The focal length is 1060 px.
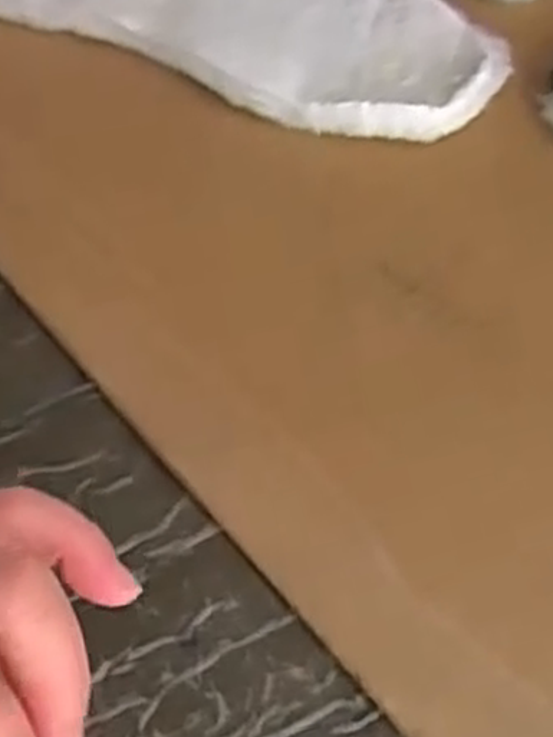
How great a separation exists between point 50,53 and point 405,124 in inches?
6.65

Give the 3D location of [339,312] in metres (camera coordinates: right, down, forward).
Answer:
(0.024, -0.022, 0.409)

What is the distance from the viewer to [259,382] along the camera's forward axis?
40.0 centimetres

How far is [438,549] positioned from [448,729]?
5.9 centimetres

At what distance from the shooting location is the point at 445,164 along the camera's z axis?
44.1 cm

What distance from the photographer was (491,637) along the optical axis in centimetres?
35.2

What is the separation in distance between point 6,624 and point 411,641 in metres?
0.17

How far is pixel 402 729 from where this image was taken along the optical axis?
13.48 inches

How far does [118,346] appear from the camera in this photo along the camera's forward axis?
0.41m

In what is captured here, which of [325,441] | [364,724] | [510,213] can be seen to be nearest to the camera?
[364,724]

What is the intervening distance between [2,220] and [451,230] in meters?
0.19

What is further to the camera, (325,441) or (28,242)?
(28,242)

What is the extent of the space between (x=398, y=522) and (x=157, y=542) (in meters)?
0.09

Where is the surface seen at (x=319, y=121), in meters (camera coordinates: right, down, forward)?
(0.018, -0.105, 0.450)

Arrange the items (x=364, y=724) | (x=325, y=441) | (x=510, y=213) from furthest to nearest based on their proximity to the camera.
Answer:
(x=510, y=213), (x=325, y=441), (x=364, y=724)

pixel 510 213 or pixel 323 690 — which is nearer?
pixel 323 690

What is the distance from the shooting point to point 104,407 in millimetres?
406

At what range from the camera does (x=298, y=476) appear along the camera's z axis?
384 mm

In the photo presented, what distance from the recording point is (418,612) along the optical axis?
35.6 cm

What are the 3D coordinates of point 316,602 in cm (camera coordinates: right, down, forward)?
(1.4, 8.0, 36.2)

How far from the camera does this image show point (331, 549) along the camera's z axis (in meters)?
0.37

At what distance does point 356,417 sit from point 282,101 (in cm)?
14.9

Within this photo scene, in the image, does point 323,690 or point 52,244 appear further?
point 52,244
